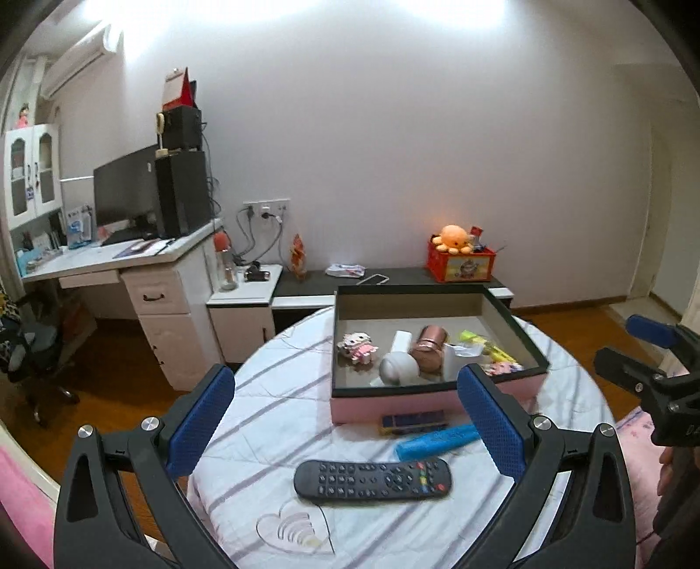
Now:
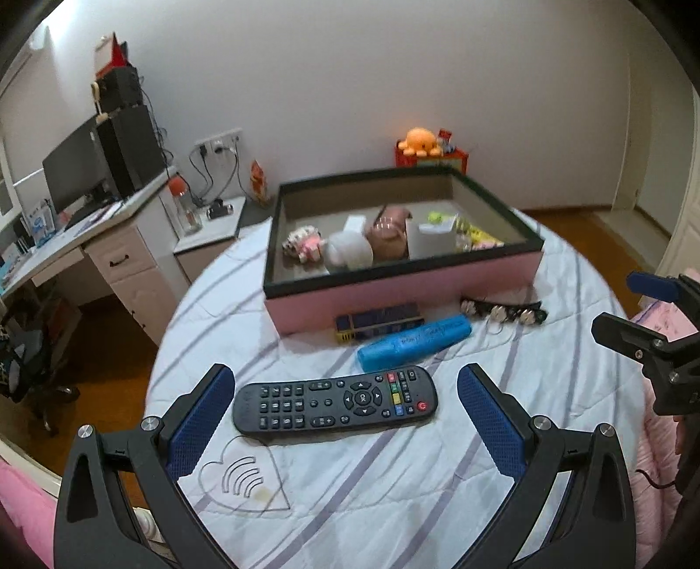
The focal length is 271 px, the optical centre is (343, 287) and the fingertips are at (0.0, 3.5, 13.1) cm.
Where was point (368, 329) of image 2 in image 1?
[406, 428]
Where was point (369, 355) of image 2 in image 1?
[407, 448]
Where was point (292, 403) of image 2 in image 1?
[346, 478]
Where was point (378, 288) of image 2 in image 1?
[419, 400]
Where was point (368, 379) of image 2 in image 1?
[404, 465]
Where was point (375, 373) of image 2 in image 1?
[409, 462]
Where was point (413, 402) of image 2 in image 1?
[435, 485]
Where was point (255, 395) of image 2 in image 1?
[315, 469]
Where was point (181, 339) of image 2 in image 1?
[242, 410]
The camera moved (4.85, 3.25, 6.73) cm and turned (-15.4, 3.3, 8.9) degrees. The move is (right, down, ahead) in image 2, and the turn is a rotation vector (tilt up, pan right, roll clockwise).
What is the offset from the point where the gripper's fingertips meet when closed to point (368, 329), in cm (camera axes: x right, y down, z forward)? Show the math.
Same point in image 1: (406, 428)
Lens distortion: too large to triangulate
Depth ≈ 22.8 cm
Right of the camera = (x − centre x) × depth ÷ focal length = (368 − 343) × 22.8 ÷ 271 = 2.1 cm
Down from the camera = (y − centre y) × depth ÷ focal length = (329 − 287) × 22.8 ÷ 271 = 3.5 cm
From the fingertips = (right, down, depth) − fingertips = (2.1, 3.5, 22.8) − (0.0, 3.5, 13.1) = (2.1, 0.0, 9.7) cm
Would closing now pinch that exact spot? no
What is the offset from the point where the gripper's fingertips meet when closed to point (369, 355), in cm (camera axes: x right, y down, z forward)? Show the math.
Same point in image 1: (407, 448)
Lens distortion: too large to triangulate
Depth ≈ 20.4 cm
Right of the camera = (x − centre x) × depth ÷ focal length = (369 − 343) × 20.4 ÷ 271 = 2.0 cm
Down from the camera = (y − centre y) × depth ÷ focal length = (355 − 287) × 20.4 ÷ 271 = 5.1 cm
From the fingertips = (right, down, depth) − fingertips = (2.0, 5.1, 20.4) − (0.0, 3.5, 13.1) = (2.0, 1.6, 7.3) cm
Would closing now pinch that exact spot? no
